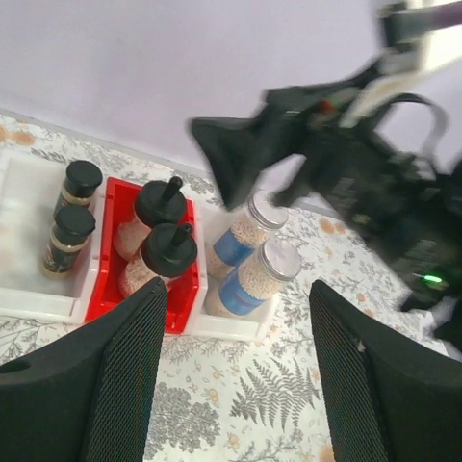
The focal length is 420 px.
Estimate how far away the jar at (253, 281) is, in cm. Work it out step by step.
Physical size ≈ 5.6 cm
Edge pixels: (239, 265), (268, 299)
Apparent size = √((268 - 239)² + (299 - 265)²) = 45 px
Depth = focal length · physical size / apparent size = 420 · 5.6 / 45 = 52.3 cm
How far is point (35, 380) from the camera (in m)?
0.062
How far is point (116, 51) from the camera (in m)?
0.565
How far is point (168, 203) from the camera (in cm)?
51.1
